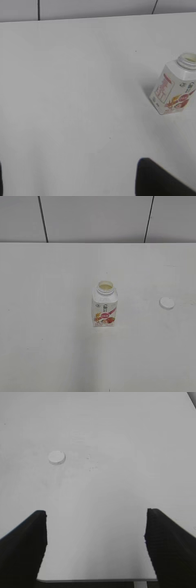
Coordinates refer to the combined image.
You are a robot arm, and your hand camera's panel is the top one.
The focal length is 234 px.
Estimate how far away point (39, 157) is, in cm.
38.9
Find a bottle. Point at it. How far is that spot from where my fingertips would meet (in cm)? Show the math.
Where the fingertips would meet: at (69, 176), depth: about 12.0 cm
Bottle: at (175, 84), depth: about 42.2 cm
Ahead = object depth - fingertip depth = 42.2 - 12.0 = 30.2 cm
Right of the fingertips: about 19.5 cm
Down from the fingertips: about -7.5 cm
Straight-line distance = sqrt(ahead^2 + right^2 + down^2) = sqrt(30.2^2 + 19.5^2 + (-7.5)^2) = 36.7 cm
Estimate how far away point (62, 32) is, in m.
0.65
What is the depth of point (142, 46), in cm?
63.0
